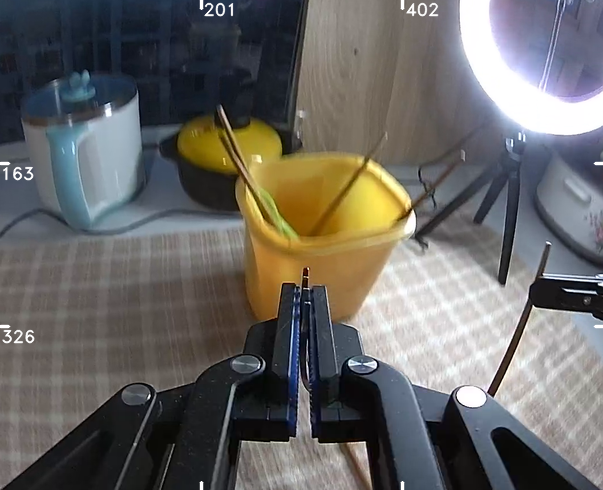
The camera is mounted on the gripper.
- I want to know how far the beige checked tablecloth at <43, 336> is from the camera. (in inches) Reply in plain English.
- Around 11.0 inches.
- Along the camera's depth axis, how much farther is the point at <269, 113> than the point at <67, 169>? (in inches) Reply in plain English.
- That's about 12.6 inches.
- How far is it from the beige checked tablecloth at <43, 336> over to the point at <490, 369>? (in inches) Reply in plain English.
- It comes to 18.8 inches.
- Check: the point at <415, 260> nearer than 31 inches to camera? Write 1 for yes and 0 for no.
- 1
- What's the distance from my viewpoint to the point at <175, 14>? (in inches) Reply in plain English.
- About 17.4 inches from the camera.
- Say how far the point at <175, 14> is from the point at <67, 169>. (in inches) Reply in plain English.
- My estimate is 12.5 inches.
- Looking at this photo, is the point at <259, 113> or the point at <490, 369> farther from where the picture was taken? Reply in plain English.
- The point at <259, 113>, it's more distant.
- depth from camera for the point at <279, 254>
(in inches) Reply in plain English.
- Somewhere near 9.9 inches.
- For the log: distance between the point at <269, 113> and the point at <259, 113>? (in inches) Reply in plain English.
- ~0.8 inches
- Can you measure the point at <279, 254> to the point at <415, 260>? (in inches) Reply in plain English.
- They're about 10.6 inches apart.
